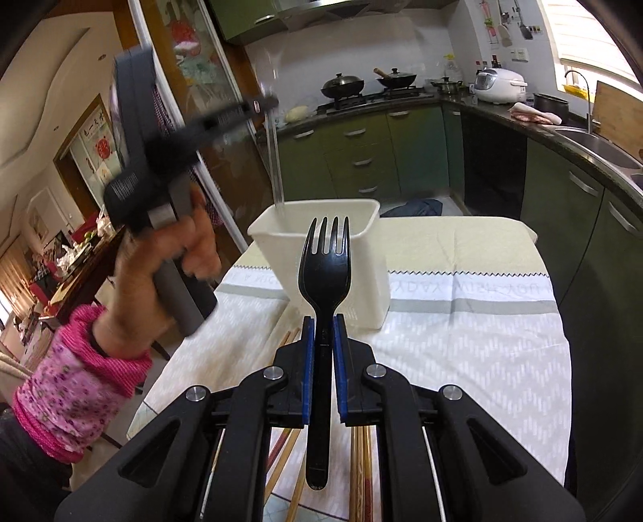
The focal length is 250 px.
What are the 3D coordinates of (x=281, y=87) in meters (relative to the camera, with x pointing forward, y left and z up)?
(1.677, 0.317, 1.504)

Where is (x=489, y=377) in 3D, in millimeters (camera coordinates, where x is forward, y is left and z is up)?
(208, -190, -126)

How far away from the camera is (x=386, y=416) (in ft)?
0.192

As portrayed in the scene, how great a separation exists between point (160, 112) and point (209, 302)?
4.059 feet

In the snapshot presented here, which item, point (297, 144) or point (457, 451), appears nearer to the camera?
point (457, 451)

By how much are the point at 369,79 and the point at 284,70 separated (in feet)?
2.317

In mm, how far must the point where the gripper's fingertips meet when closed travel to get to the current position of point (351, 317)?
188

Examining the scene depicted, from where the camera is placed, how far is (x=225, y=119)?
12.5cm

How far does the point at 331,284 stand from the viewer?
0.123m

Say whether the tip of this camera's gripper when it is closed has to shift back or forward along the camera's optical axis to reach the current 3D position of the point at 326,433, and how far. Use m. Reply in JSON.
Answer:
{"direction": "back", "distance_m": 0.047}

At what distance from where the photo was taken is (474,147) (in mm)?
1033

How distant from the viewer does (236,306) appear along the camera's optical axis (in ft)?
1.406

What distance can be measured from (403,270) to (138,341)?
0.357 m

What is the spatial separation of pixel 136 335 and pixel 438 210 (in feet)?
6.078

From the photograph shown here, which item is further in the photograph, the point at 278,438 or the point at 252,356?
the point at 252,356

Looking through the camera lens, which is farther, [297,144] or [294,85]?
[294,85]

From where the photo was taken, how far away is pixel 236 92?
1.320m

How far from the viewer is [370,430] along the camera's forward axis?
216 mm

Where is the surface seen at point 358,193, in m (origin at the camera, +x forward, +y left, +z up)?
(1.773, -0.287, 0.537)

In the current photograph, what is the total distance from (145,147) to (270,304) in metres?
0.331

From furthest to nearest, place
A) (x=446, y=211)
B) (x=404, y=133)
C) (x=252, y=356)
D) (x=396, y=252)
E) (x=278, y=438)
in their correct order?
(x=446, y=211) > (x=404, y=133) > (x=396, y=252) > (x=252, y=356) > (x=278, y=438)

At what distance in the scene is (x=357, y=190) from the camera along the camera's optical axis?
5.761 ft

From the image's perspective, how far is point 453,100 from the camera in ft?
3.569

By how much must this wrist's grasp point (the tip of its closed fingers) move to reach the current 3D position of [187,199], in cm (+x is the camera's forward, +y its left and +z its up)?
(2.3, 9.4, 8.3)

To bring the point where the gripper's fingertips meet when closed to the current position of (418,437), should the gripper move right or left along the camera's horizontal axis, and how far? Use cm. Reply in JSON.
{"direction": "right", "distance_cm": 2.5}

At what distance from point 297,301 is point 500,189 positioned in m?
1.140

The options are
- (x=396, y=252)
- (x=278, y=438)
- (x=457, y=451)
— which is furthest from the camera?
(x=396, y=252)
